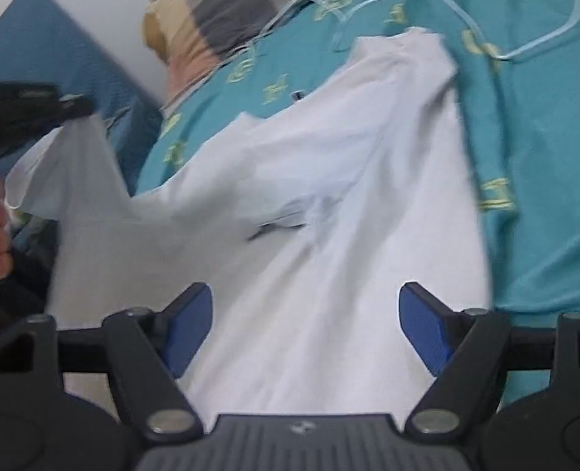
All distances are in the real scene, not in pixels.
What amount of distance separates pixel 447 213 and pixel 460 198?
0.014m

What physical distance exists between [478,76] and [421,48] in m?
0.073

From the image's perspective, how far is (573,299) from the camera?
0.212 metres

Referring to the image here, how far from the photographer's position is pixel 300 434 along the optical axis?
0.058m

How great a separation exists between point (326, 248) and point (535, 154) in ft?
0.571

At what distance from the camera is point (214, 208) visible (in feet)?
1.492

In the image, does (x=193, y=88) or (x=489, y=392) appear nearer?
(x=489, y=392)

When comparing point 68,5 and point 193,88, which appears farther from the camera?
point 68,5

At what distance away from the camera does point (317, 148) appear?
1.373 feet

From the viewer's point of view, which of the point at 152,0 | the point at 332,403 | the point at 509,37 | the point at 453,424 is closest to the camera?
the point at 453,424

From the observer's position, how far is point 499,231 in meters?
0.272

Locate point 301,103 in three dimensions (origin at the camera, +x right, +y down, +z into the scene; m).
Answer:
(0.012, -0.149, 0.495)

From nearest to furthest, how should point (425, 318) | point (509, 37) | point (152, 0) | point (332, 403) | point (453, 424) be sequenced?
1. point (453, 424)
2. point (425, 318)
3. point (332, 403)
4. point (509, 37)
5. point (152, 0)

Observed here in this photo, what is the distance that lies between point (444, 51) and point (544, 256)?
0.246m

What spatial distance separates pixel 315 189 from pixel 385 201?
0.062m

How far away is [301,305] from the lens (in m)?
0.319

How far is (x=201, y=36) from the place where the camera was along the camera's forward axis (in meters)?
0.880

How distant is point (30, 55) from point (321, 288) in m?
1.304

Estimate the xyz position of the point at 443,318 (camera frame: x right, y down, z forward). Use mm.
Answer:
(37, 21, 105)

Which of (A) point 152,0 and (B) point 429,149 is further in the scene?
(A) point 152,0

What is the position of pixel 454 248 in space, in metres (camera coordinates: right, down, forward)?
(0.099, 0.009, 0.262)

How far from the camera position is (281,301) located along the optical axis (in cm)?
33.6

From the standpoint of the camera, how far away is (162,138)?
821mm
